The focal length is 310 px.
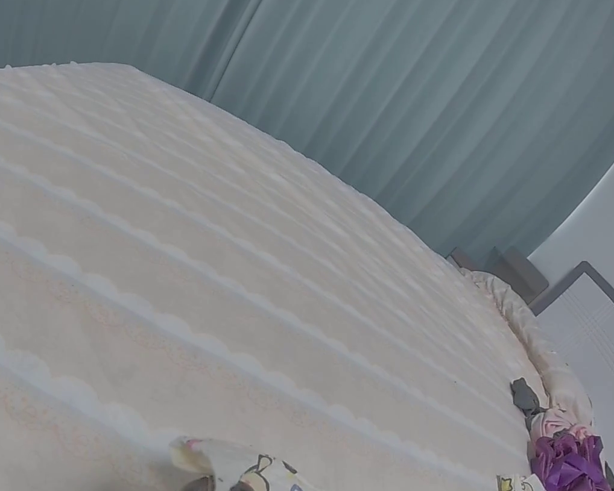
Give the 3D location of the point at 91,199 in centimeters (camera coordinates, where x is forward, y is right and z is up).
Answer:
(23.8, -18.5, 5.1)

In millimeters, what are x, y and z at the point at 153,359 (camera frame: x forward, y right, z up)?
(156, -87, -64)

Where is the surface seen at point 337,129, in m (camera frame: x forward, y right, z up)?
(1.293, 0.133, 0.466)

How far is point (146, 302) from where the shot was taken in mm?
186

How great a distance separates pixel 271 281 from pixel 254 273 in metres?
0.020

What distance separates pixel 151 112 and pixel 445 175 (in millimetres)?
1228

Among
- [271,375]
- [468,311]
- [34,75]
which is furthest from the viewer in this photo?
[468,311]

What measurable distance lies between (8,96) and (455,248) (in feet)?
5.690

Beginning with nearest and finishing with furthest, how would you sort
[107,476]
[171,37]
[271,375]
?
[107,476], [271,375], [171,37]

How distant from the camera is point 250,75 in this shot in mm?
1180

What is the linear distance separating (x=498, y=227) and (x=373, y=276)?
143.4 centimetres

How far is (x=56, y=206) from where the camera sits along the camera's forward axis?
0.204 meters

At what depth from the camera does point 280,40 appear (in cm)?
113.5

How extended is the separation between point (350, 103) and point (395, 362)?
1145 millimetres

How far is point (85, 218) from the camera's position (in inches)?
8.43

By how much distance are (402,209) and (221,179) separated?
115.0 centimetres

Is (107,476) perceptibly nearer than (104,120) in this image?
Yes

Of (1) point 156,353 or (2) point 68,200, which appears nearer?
(1) point 156,353

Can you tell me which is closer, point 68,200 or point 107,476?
point 107,476

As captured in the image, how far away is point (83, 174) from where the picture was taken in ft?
0.862

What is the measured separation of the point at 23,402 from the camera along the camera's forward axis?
8.9 cm

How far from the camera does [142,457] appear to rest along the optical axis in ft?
0.353

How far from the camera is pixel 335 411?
0.218 metres
